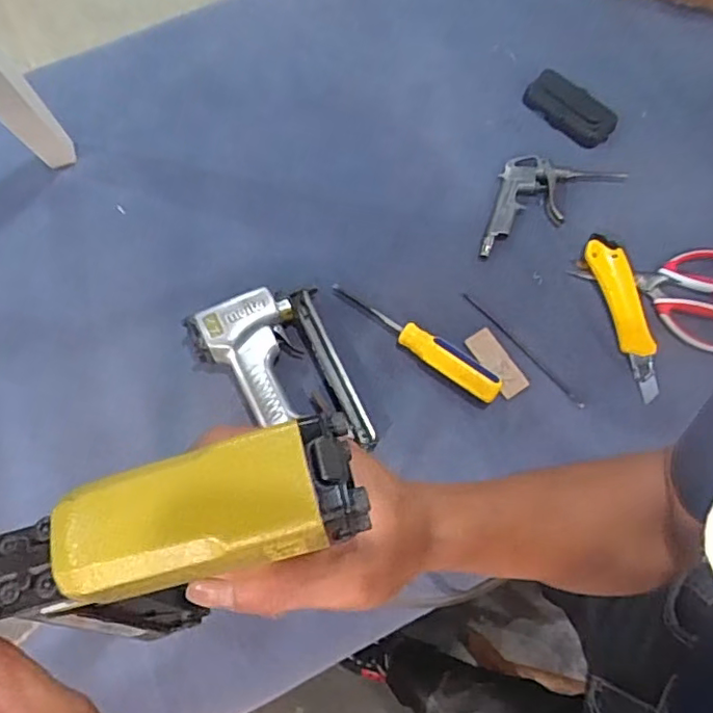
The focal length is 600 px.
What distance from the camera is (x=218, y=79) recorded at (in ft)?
2.46

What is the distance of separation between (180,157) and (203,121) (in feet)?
0.20

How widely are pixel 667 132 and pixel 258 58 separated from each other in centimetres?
50.6

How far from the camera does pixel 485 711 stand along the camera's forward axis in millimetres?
732

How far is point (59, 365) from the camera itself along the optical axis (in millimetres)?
630

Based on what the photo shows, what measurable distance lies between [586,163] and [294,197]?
336 mm

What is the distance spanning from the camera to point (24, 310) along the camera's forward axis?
647mm

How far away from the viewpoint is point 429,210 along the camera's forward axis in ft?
2.22

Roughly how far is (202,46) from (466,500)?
0.70 m

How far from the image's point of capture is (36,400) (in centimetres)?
61.4

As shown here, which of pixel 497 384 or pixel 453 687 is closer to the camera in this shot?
pixel 497 384

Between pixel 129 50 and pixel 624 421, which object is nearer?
pixel 624 421

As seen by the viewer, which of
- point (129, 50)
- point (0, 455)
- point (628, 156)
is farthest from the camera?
point (129, 50)

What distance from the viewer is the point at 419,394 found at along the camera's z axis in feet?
2.03

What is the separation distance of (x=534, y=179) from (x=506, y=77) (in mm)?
152

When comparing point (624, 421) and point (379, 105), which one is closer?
point (624, 421)

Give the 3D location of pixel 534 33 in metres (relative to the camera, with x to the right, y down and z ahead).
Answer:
(0.218, -0.395, 0.737)

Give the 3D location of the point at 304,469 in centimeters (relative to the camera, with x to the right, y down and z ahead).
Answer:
(-1.7, 3.7, 19.9)

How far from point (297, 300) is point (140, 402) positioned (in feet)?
0.64

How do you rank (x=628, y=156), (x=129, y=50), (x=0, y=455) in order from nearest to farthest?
(x=0, y=455)
(x=628, y=156)
(x=129, y=50)

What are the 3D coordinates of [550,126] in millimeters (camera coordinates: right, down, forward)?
(225, -268, 700)

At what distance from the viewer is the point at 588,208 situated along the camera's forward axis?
2.187ft

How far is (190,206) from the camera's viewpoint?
0.69 metres
